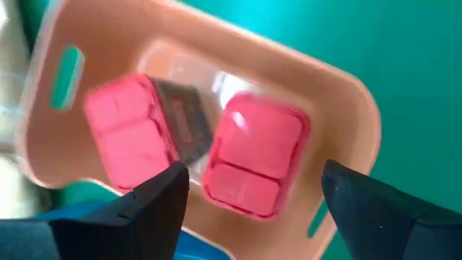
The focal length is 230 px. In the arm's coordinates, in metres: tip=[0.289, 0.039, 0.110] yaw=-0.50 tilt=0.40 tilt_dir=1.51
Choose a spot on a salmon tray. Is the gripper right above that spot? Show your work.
Salmon tray: at (339, 101)
Where the gripper would land: (256, 169)
Offset right in the picture: about 0.050 m
Offset up in the picture: about 0.039 m
Picture right, in the arm's axes = (cos(yaw), sin(yaw)) = (cos(-0.50), sin(-0.50)) = (0.878, -0.479)
Picture up, in the arm's axes = (-sin(yaw), cos(yaw)) = (0.479, 0.878)
Move = offset right * picture right + offset up * picture up = 0.050 * (0.878, -0.479) + 0.039 * (0.479, 0.878) = (0.063, 0.010) m
New position = tip + move = (0.289, 0.039) + (0.063, 0.010) = (0.352, 0.049) m
Distance to move = sqrt(0.063^2 + 0.010^2) = 0.064 m
Lined up (within 0.02 m)? 0.064 >= 0.02, so no
